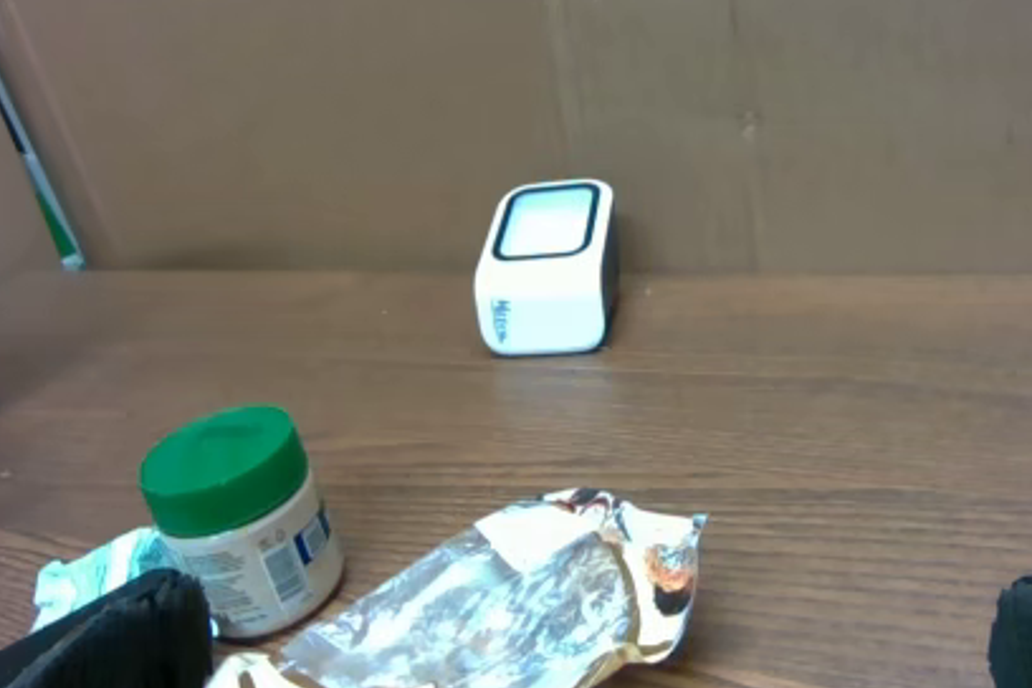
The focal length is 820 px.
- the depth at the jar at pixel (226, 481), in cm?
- 32.7 centimeters.
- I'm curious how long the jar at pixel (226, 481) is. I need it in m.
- Looks like 0.099 meters.
